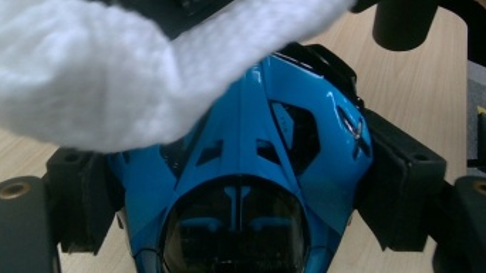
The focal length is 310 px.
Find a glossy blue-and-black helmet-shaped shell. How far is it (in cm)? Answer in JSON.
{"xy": [240, 191], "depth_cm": 6.9}
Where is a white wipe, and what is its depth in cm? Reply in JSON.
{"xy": [71, 70], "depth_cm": 5.8}
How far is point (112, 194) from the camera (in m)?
0.079
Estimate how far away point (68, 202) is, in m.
0.068
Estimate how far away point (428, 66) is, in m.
0.327
